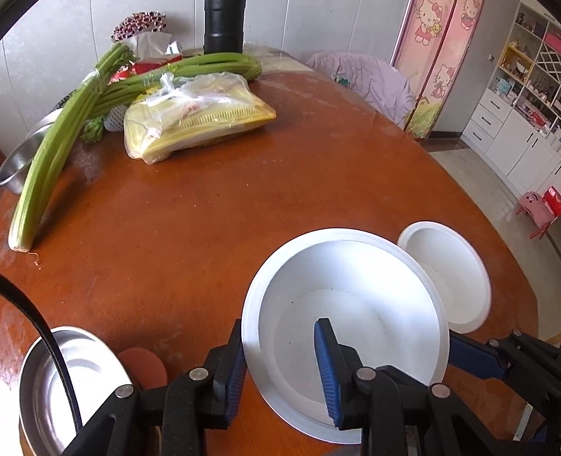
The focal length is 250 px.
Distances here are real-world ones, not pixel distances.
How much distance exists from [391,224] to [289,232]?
0.122 meters

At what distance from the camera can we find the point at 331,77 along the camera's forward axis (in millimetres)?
1035

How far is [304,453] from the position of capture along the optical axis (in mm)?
128

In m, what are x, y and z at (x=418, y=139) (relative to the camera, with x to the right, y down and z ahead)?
(1.286, -0.882, 2.030)

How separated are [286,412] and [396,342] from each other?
0.082 meters

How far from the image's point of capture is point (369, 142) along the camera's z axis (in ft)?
1.275

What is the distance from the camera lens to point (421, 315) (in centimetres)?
11.8

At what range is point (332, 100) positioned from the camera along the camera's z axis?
48.6 centimetres

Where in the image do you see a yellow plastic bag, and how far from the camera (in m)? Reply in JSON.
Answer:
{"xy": [198, 114], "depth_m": 0.301}

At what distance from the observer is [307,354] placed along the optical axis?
0.132 m

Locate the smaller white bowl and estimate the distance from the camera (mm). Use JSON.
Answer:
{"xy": [452, 278], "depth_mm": 206}

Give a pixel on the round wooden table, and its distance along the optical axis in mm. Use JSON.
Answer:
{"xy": [206, 221], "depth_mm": 254}

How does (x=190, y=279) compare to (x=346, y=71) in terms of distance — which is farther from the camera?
(x=346, y=71)

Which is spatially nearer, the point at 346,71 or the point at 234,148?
the point at 234,148

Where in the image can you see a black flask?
(224, 20)

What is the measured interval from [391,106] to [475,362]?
4.264ft

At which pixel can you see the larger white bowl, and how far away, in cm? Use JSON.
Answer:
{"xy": [349, 303], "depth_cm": 15.2}

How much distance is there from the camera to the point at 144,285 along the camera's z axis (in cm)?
20.3

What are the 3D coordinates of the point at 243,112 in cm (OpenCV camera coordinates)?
(-5.1, -16.3, 32.6)

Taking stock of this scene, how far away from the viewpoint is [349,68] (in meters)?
1.019

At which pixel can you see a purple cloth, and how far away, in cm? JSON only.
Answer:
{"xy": [362, 77], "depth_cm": 106.4}

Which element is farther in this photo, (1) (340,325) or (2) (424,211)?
(2) (424,211)

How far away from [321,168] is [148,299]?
0.255m
